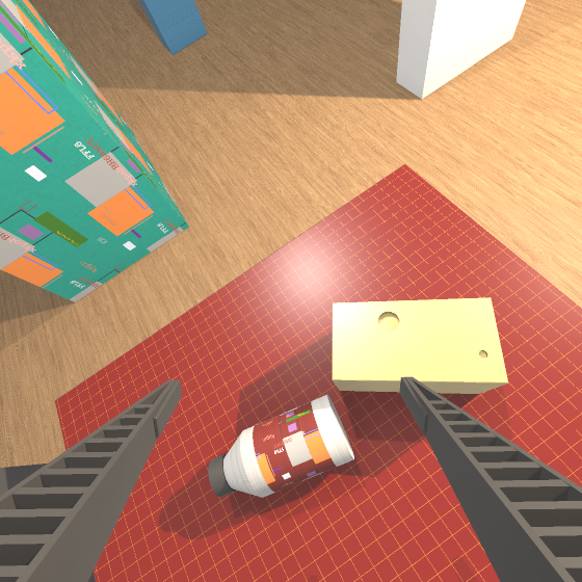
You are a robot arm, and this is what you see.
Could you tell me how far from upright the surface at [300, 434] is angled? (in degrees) 82
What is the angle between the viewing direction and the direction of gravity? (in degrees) 27
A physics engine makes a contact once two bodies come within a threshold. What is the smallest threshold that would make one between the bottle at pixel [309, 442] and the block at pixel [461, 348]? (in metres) 0.010
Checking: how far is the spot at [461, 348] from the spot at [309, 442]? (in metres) 0.134
